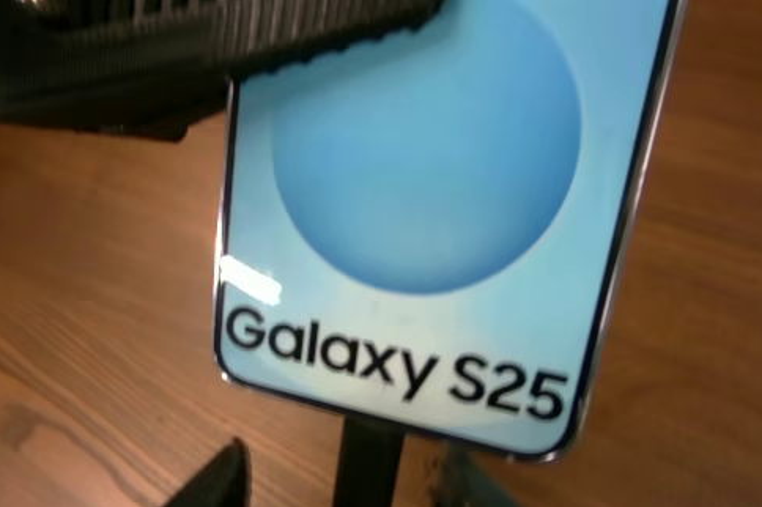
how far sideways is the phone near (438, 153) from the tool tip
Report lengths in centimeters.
1.6 cm right

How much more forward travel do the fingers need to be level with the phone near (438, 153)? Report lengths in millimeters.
14 mm

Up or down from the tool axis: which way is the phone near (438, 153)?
up

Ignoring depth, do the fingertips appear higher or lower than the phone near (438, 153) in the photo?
lower

